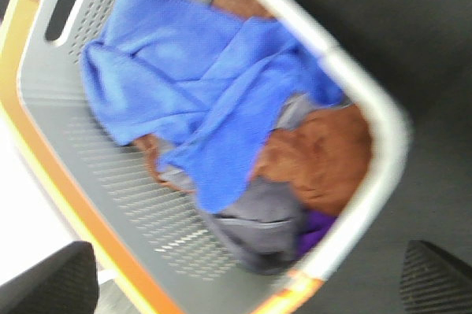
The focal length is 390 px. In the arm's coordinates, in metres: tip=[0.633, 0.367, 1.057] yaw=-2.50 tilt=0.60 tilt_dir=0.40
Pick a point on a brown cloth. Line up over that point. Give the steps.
Brown cloth: pixel (323, 157)
Where the gripper would land: (380, 174)
Error right in the image ≈ -0.081 m
Error up in the image ≈ -0.017 m (measured in the arm's xy plane; from this camera angle, the point appears above the landing spot)
Image right, in the arm's axes = (cos(yaw), sin(yaw)) = (cos(-2.50), sin(-2.50)) = (-0.801, -0.598)
Image up, in the arm's axes = (-sin(yaw), cos(yaw)) = (0.598, -0.801)
Move = error right × image right + error up × image up = -0.081 × (-0.801, -0.598) + (-0.017) × (0.598, -0.801) = (0.055, 0.062) m
New position = tip + move = (0.633, 0.367) + (0.055, 0.062) = (0.688, 0.429) m
Distance to move = √(0.055² + 0.062²) = 0.083 m
Lined up to begin with (within 0.02 m)? 0.083 ≥ 0.02, so no
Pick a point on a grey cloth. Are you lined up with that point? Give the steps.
Grey cloth: pixel (260, 223)
Where the gripper would land: (380, 174)
Error right in the image ≈ -0.143 m
Error up in the image ≈ -0.096 m
Image right, in the arm's axes = (cos(yaw), sin(yaw)) = (cos(-2.50), sin(-2.50)) = (-0.801, -0.598)
Image up, in the arm's axes = (-sin(yaw), cos(yaw)) = (0.598, -0.801)
Move = error right × image right + error up × image up = -0.143 × (-0.801, -0.598) + (-0.096) × (0.598, -0.801) = (0.057, 0.162) m
New position = tip + move = (0.633, 0.367) + (0.057, 0.162) = (0.690, 0.529) m
Distance to move = √(0.057² + 0.162²) = 0.172 m
Lined up (within 0.02 m)? 0.172 ≥ 0.02, so no
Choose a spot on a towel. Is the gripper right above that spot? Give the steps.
Towel: pixel (198, 98)
Where the gripper would land: (380, 174)
Error right in the image ≈ -0.218 m
Error up in the image ≈ 0.033 m
Image right, in the arm's axes = (cos(yaw), sin(yaw)) = (cos(-2.50), sin(-2.50)) = (-0.801, -0.598)
Image up, in the arm's axes = (-sin(yaw), cos(yaw)) = (0.598, -0.801)
Move = error right × image right + error up × image up = -0.218 × (-0.801, -0.598) + 0.033 × (0.598, -0.801) = (0.194, 0.104) m
New position = tip + move = (0.633, 0.367) + (0.194, 0.104) = (0.827, 0.471) m
Distance to move = √(0.194² + 0.104²) = 0.220 m
Lined up (within 0.02 m)? 0.220 ≥ 0.02, so no
